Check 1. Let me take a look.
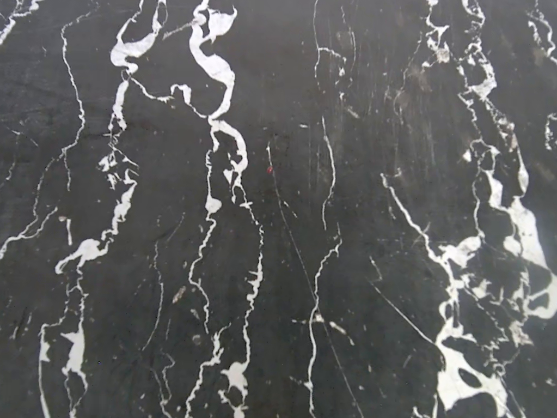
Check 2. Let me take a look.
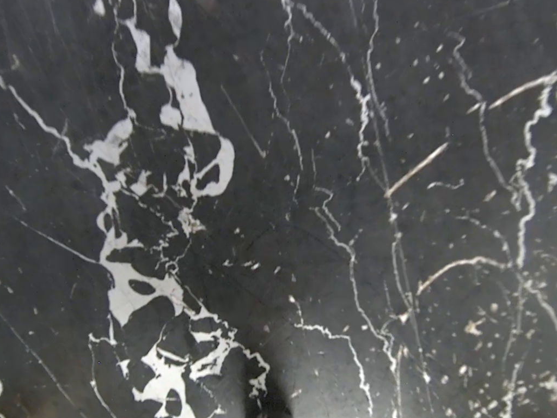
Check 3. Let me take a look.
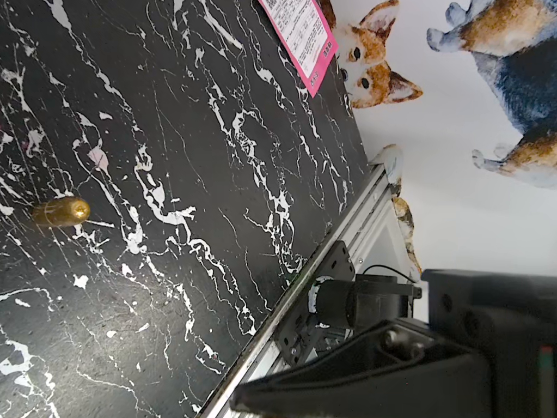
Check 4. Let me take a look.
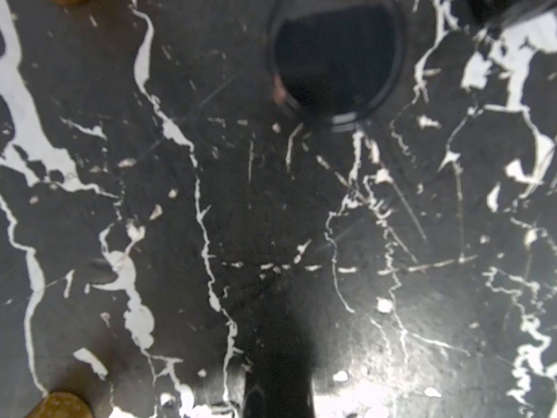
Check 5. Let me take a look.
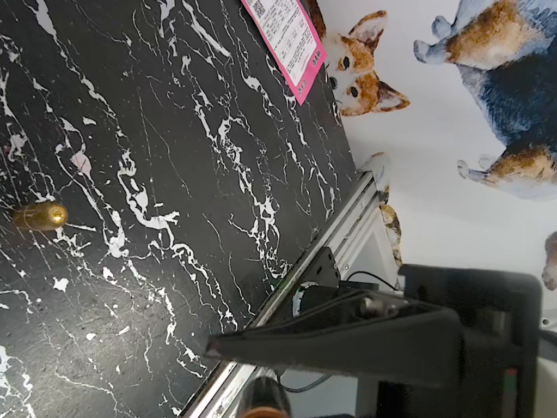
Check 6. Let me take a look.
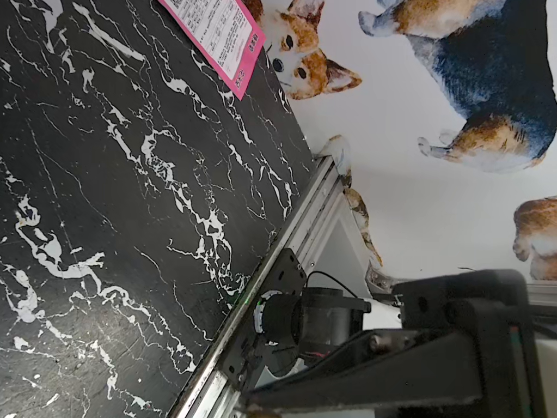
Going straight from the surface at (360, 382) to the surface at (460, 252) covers 628mm.
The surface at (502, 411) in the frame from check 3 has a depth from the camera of 100mm.
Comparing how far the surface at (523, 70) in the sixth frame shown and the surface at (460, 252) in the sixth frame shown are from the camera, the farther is the surface at (460, 252) in the sixth frame shown.
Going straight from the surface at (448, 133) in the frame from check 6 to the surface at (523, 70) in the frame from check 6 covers 113mm.
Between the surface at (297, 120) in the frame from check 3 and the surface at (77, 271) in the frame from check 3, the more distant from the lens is the surface at (297, 120) in the frame from check 3.
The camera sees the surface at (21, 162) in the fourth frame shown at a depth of 96mm.
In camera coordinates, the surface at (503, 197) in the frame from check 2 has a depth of 138mm.
